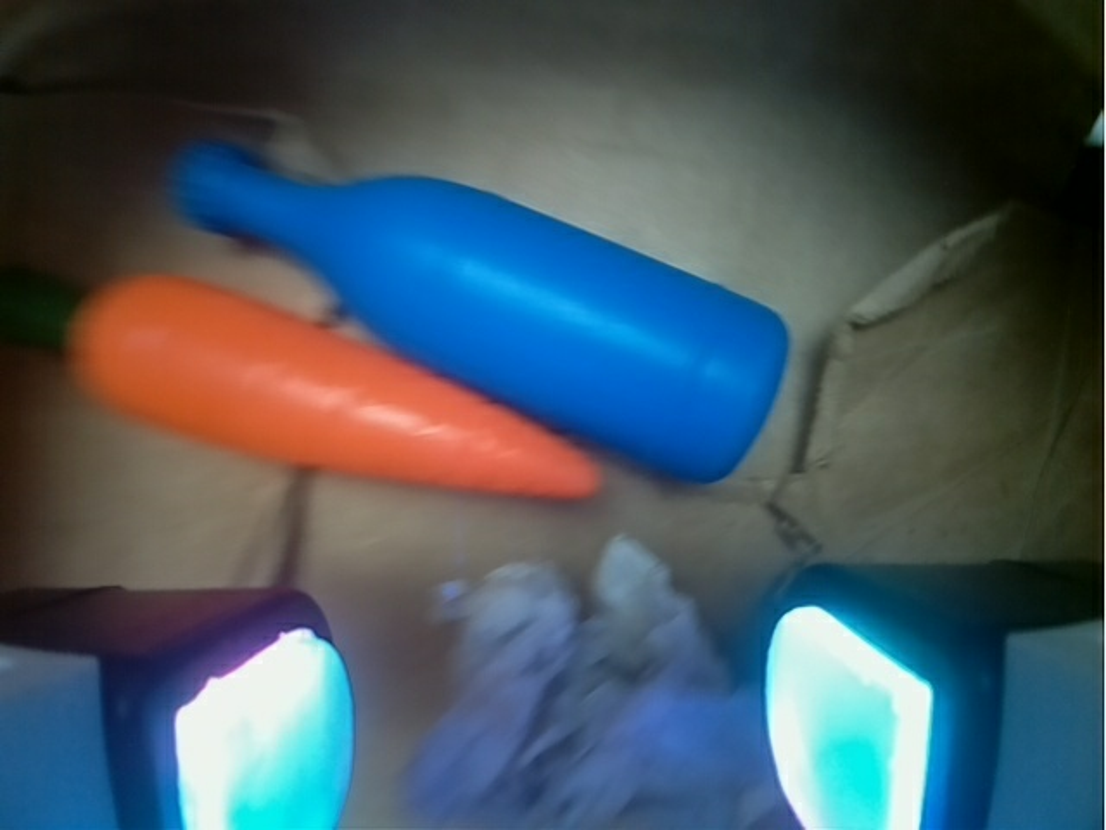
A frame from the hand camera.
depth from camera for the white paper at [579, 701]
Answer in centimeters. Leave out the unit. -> 8.3
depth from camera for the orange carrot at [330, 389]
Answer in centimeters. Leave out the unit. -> 9.5
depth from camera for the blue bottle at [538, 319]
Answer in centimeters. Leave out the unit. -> 9.1
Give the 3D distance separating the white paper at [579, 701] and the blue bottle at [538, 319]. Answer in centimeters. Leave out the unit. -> 5.8
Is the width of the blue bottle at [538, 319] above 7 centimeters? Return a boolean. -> false
